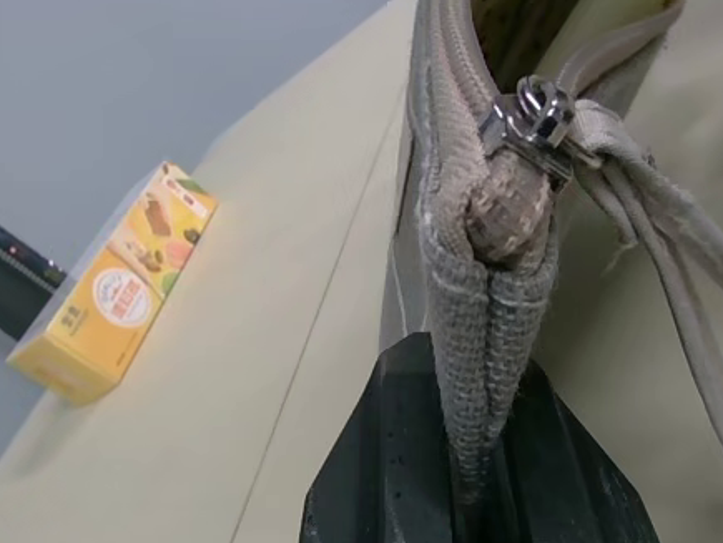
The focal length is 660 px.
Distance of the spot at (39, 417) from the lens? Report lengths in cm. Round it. 54 cm
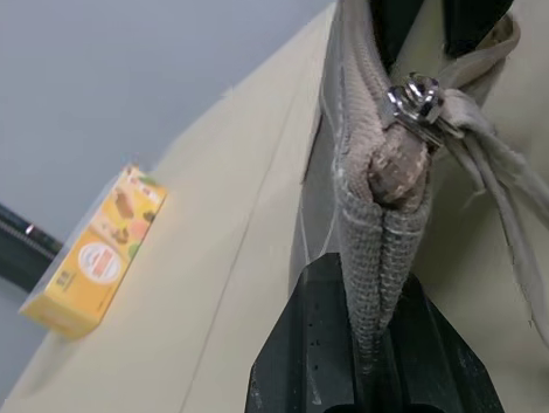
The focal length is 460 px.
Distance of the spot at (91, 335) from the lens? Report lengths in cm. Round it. 45 cm
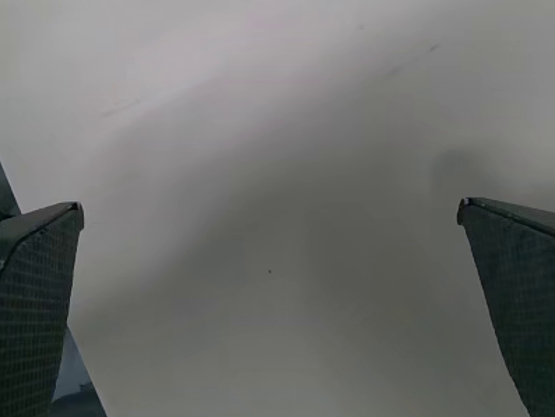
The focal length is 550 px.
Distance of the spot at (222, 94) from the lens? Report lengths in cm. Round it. 14 cm
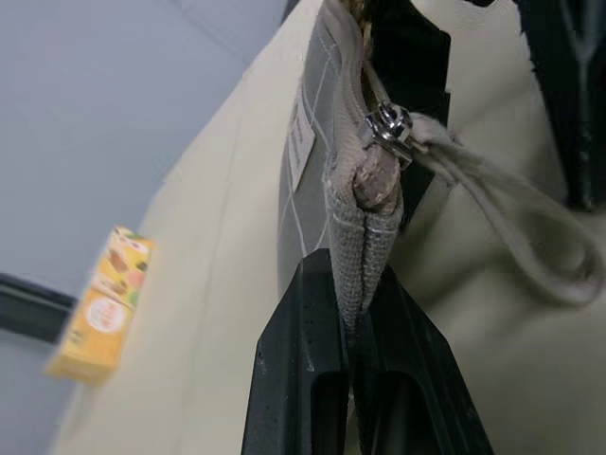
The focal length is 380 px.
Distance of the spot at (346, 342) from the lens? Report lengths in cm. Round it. 6 cm
